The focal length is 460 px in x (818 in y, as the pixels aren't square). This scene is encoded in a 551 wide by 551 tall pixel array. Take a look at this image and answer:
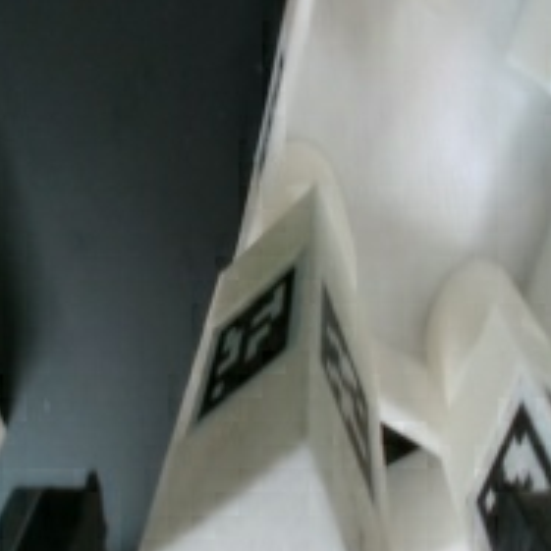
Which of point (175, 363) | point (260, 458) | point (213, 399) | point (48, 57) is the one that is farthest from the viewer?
point (175, 363)

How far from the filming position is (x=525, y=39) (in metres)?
0.14

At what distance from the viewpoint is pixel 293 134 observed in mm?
155

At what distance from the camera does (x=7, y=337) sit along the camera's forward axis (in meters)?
0.17

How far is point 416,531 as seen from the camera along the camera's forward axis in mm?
169

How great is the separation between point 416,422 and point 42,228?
13.2 cm

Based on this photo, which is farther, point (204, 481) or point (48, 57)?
point (48, 57)

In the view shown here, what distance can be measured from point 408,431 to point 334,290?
6.4cm

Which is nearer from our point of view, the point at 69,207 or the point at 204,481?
the point at 204,481

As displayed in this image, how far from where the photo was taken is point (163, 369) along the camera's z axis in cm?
17.5

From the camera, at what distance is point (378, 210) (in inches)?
6.38

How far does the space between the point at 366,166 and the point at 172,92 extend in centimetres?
6.6

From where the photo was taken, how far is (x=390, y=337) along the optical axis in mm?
174

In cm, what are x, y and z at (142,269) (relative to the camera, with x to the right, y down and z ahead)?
(-4.7, -0.1, 16.5)

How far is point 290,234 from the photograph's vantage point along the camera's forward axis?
0.11m

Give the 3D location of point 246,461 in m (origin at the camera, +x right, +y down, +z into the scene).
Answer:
(-0.004, 0.015, 0.067)

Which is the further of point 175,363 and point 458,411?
point 175,363

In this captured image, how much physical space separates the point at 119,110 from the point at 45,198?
0.106ft

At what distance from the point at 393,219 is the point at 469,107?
0.103 feet

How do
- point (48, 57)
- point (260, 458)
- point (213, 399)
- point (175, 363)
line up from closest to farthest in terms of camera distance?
1. point (260, 458)
2. point (213, 399)
3. point (48, 57)
4. point (175, 363)

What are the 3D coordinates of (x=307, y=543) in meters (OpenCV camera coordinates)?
(0.004, 0.021, 0.065)

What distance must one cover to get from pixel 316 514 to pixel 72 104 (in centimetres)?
12.3

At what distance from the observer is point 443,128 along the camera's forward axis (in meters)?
0.16
